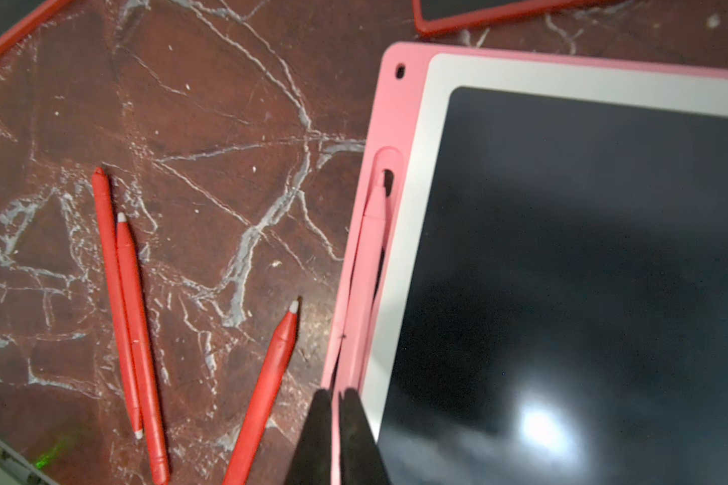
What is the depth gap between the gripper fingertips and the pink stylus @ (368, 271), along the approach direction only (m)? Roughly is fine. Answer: 0.03m
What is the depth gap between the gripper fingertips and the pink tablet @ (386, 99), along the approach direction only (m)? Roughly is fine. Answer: 0.06m
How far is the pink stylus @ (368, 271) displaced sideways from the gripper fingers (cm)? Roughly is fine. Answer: 1cm to the right
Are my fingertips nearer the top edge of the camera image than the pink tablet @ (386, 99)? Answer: no
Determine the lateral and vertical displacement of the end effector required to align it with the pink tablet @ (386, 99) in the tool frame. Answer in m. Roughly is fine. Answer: 0.02m to the right, 0.07m up
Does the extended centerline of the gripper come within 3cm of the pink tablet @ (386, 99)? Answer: no
